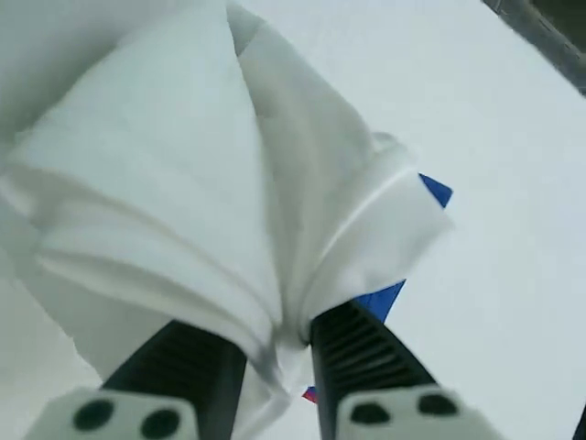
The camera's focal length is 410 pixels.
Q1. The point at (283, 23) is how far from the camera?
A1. ~10.3 inches

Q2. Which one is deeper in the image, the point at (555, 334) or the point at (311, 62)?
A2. The point at (555, 334)

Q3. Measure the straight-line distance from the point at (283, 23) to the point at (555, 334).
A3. ~12.9 inches

